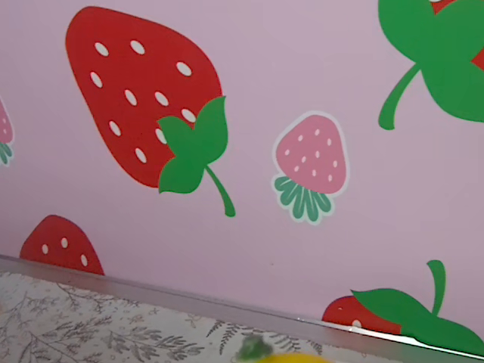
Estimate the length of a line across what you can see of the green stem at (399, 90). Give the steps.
Physical size ≈ 4.6 cm
Endpoints: (383, 128), (409, 69)
Size in the image = √((409 − 383)² + (128 − 69)²) = 64 px
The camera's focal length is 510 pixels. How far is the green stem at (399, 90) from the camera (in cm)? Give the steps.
Depth = focal length × physical size ÷ size in the image = 510 × 4.6 ÷ 64 = 36.7 cm
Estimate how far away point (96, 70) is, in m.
0.494
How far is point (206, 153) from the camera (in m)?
0.474
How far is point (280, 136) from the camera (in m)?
0.430
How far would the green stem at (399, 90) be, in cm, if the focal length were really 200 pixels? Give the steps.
Depth = focal length × physical size ÷ size in the image = 200 × 4.6 ÷ 64 = 14.4 cm
